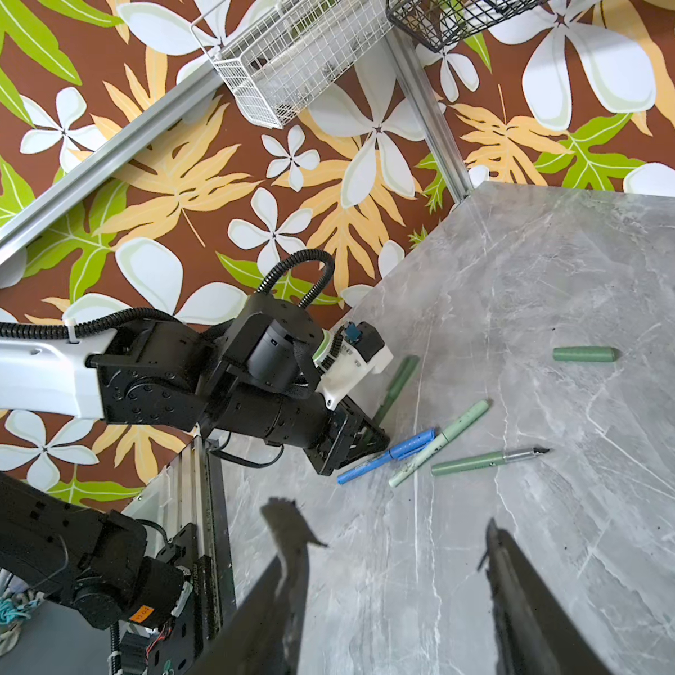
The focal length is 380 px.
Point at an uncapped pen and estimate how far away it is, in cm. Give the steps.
Pixel: (486, 462)
Edges: (431, 470), (549, 449)
Size in pixels = √((549 − 431)² + (470 − 449)²) = 120 px
Actual size ≈ 12.0 cm
Depth = focal length × actual size ÷ size in pixels = 380 × 12.0 ÷ 120 = 38.0 cm
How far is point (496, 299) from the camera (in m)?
0.530
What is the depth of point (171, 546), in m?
0.549
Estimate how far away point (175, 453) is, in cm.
73.6
